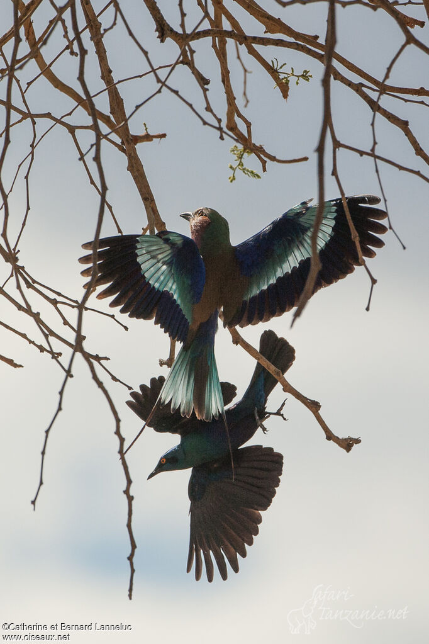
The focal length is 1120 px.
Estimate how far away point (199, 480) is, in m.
1.587
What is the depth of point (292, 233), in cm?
160.8
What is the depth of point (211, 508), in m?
1.585
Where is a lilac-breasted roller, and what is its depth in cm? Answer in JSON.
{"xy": [226, 282], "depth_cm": 157.2}
